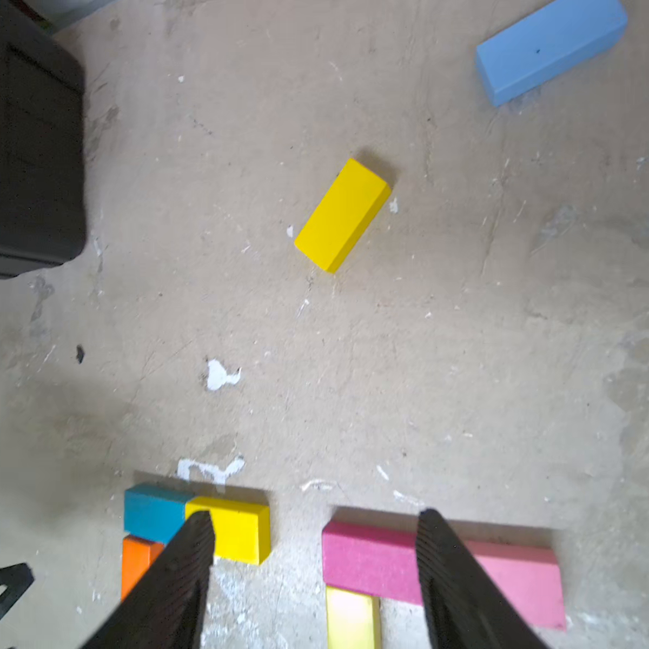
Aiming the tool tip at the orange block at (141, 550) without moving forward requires 0.127 m to the left and 0.176 m down.
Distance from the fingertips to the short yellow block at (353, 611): 0.154 m.
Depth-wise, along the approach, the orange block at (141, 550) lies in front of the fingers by 0.109 m.
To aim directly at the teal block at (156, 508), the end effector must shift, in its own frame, down.
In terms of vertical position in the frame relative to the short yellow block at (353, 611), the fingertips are further up.
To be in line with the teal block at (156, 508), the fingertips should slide 0.114 m to the left.
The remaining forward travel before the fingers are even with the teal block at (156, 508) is 0.119 m.
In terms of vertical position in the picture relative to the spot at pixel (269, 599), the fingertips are further up.
